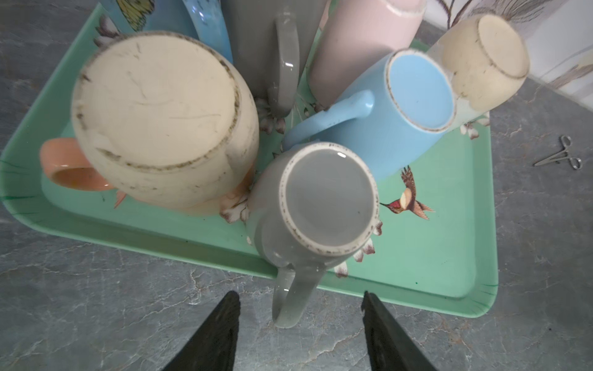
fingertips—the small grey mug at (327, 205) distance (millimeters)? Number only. 43
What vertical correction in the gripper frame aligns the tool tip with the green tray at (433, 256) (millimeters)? down 85
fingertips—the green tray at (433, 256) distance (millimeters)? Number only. 204
